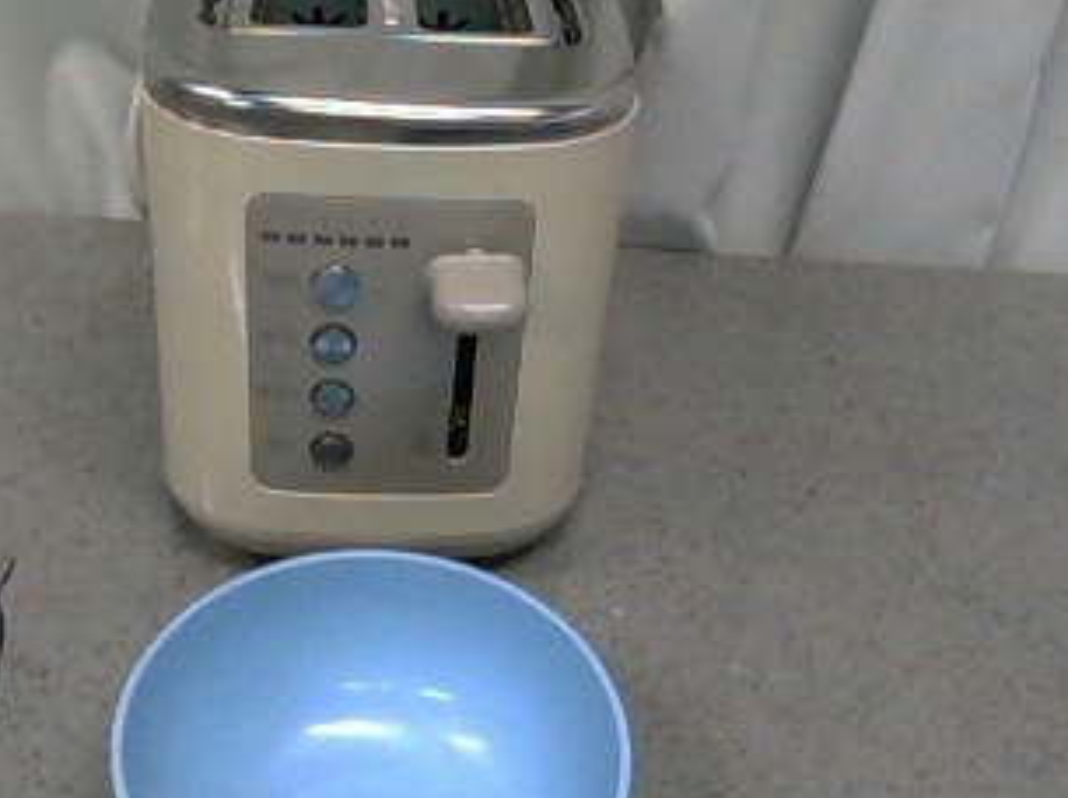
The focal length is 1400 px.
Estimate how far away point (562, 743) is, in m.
0.394
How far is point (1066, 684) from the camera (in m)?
0.470
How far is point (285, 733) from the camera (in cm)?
41.8
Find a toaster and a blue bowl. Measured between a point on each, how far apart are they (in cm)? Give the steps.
Toaster: at (386, 96), depth: about 39.2 cm
Blue bowl: at (372, 754), depth: about 42.4 cm
Gap across the image: about 19.4 cm
Depth gap = 42.4 - 39.2 = 3.2 cm
Distance = sqrt(gap across the image^2 + depth gap^2) = sqrt(19.4^2 + 3.2^2) = 19.7 cm
